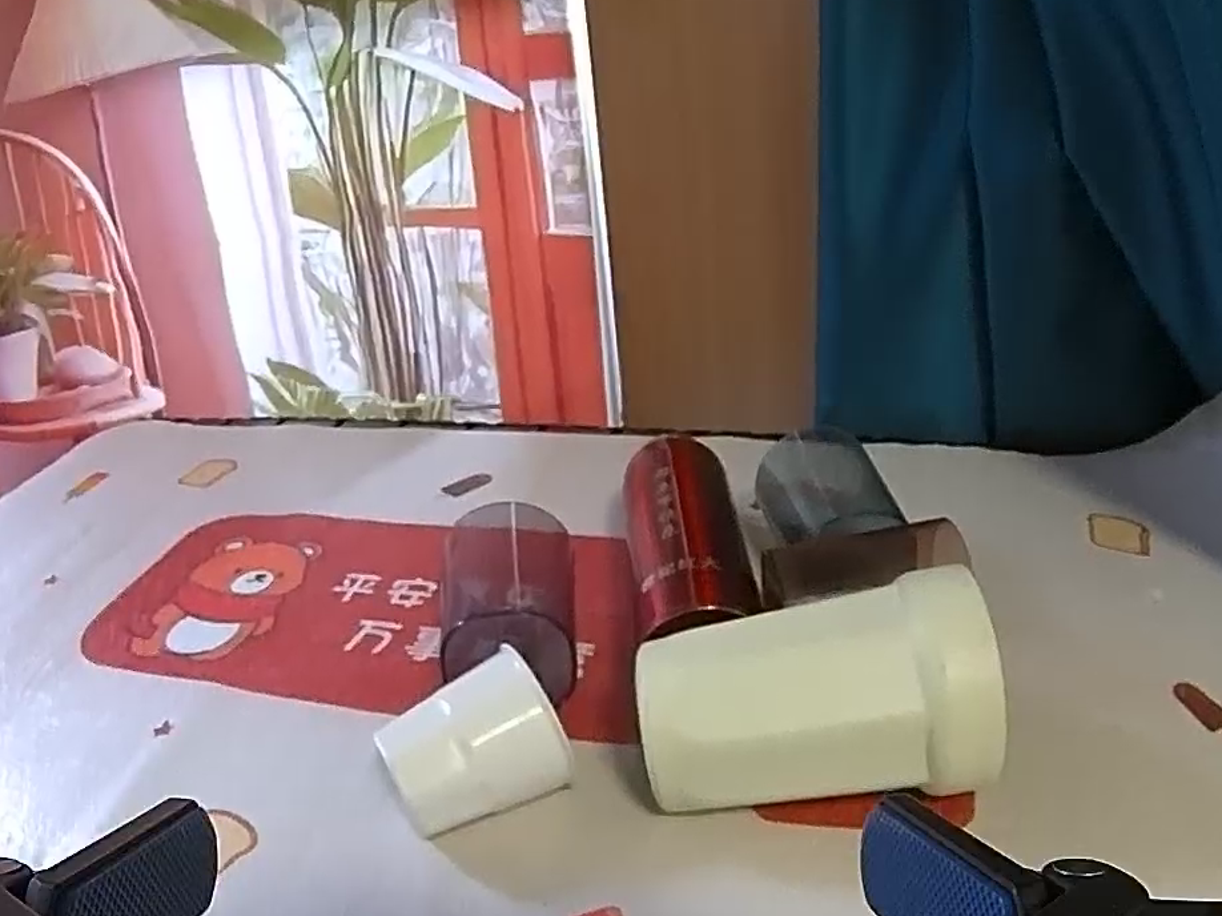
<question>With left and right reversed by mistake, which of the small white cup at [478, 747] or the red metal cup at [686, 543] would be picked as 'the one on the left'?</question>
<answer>the red metal cup</answer>
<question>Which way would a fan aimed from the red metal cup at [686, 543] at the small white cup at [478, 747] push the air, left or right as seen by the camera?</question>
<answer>left</answer>
